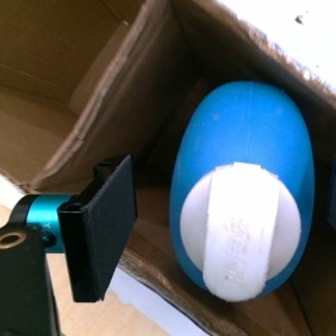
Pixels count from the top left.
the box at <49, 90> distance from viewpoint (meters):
0.262
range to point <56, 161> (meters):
0.121
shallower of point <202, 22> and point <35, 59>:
point <202, 22>
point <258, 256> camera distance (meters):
0.061
